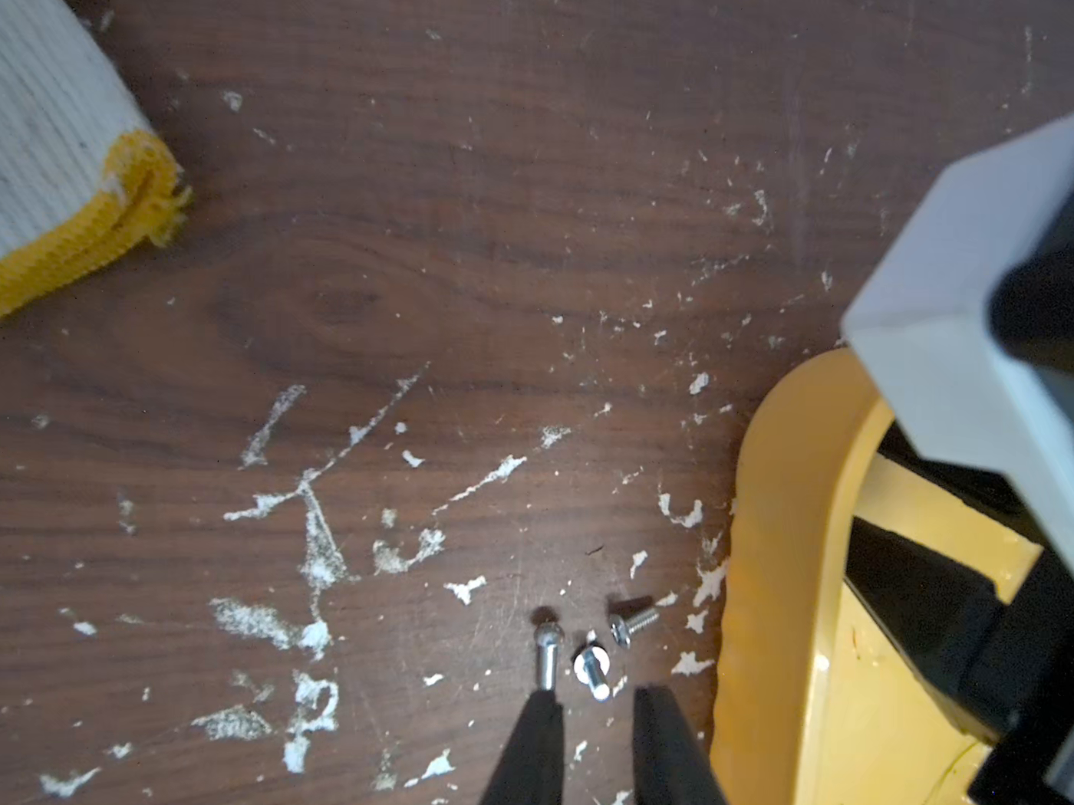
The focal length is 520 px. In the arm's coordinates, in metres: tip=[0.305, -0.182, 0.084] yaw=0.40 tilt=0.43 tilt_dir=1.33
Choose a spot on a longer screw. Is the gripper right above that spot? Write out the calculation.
Longer screw: pixel (547, 634)
Spot straight below the gripper: (530, 562)
Gap right in the image: about 0.005 m
Gap up in the image: about -0.023 m
Image right, in the arm's axes = (cos(yaw), sin(yaw)) = (cos(0.40), sin(0.40)) = (0.921, 0.389)
Image up, in the arm's axes = (-sin(yaw), cos(yaw)) = (-0.389, 0.921)
Move = gap right * image right + gap up * image up = 0.005 * (0.921, 0.389) + (-0.023) * (-0.389, 0.921) = (0.014, -0.019) m
Goal = tip + move = (0.305, -0.182) + (0.014, -0.019) = (0.319, -0.201) m
Distance to move = sqrt(0.014^2 + (-0.019)^2) = 0.024 m
Lined up (within 0.02 m)? 0.024 >= 0.02, so no
